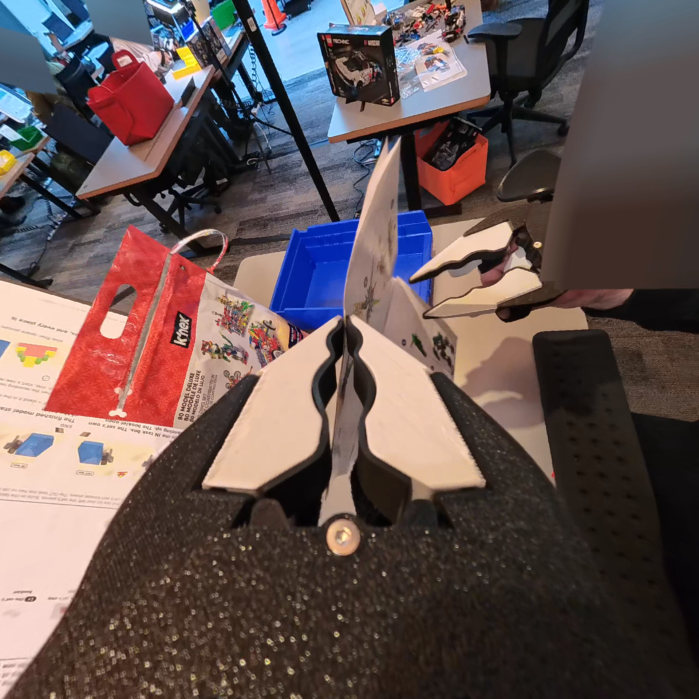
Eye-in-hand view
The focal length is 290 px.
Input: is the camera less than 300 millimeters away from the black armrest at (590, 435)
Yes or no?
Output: No
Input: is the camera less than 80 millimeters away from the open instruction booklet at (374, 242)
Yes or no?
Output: No
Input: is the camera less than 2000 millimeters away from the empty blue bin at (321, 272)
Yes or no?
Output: Yes
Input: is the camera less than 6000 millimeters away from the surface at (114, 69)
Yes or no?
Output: Yes
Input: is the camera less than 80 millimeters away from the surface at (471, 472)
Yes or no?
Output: Yes
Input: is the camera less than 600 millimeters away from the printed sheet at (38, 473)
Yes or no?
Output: Yes
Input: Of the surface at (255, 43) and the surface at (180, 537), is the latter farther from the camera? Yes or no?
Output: No
